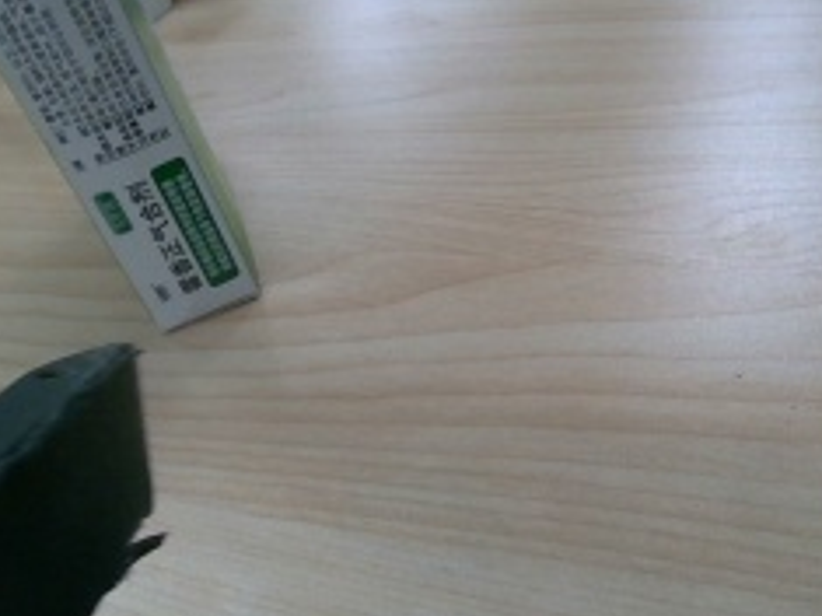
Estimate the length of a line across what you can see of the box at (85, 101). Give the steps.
Real size ≈ 3.0 cm
Endpoints: (37, 132), (162, 54)
Size in pixels = √((162 − 37)² + (132 − 54)²) = 147 px
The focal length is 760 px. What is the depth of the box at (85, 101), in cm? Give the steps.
Depth = focal length × real size ÷ size in pixels = 760 × 3.0 ÷ 147 = 15.5 cm
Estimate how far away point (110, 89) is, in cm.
15.7
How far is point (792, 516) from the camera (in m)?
0.13
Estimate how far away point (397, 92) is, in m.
0.28
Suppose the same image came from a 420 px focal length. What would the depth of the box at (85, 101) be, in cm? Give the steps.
Depth = focal length × real size ÷ size in pixels = 420 × 3.0 ÷ 147 = 8.6 cm
